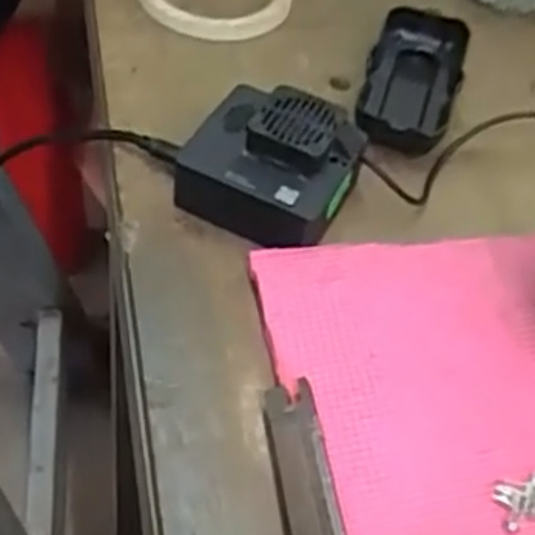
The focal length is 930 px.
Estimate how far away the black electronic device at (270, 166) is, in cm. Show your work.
Edges: (187, 139), (340, 209)
Actual size ≈ 8.6 cm
Size in pixels = sqrt((340 - 187)^2 + (209 - 139)^2) = 168 px
Depth = focal length * actual size / size in pixels = 930 * 8.6 / 168 = 47.6 cm
